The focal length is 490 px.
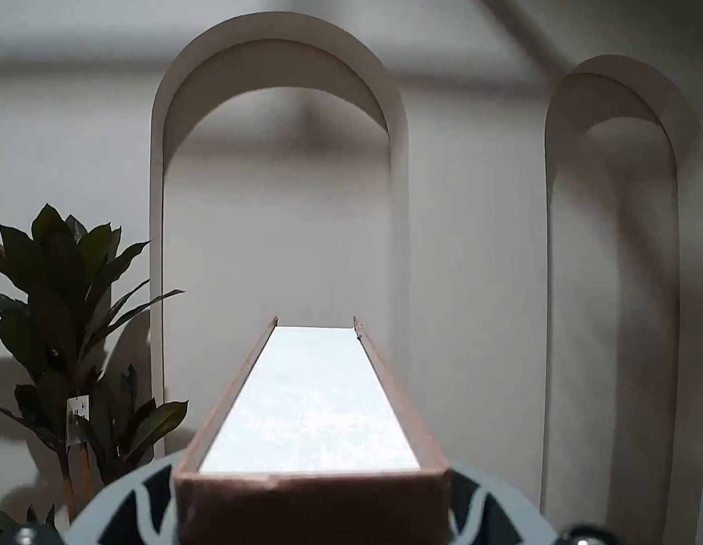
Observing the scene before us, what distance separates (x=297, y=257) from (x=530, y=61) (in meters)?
1.056

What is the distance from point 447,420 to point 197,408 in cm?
83.9

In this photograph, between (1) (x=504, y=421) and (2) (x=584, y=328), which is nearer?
(1) (x=504, y=421)

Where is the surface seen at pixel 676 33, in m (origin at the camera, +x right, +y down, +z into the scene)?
(1.320, -0.978, 1.845)

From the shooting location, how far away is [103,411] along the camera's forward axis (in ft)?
4.085

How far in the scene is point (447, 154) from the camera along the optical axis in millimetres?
1601

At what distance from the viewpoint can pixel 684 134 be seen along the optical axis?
1.936 m

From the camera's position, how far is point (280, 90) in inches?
66.45

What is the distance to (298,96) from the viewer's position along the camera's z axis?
1700 mm

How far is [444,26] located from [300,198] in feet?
2.457

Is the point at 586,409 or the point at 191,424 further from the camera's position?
the point at 586,409

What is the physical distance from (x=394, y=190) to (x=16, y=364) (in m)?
1.330

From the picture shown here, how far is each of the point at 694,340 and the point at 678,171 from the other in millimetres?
709

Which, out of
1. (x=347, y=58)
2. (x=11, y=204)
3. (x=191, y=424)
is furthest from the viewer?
(x=347, y=58)

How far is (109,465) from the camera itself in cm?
122.0

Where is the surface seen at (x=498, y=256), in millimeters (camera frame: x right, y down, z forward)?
(487, -57, 1621)

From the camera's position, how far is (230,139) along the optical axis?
1644 mm

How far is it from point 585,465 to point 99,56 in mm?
2279

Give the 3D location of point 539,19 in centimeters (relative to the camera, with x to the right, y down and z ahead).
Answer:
(67.1, -90.2, 170.2)

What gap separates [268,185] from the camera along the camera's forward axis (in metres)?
1.664

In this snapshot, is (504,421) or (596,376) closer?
(504,421)

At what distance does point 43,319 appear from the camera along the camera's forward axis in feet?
3.449

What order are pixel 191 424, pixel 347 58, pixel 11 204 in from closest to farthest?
1. pixel 11 204
2. pixel 191 424
3. pixel 347 58
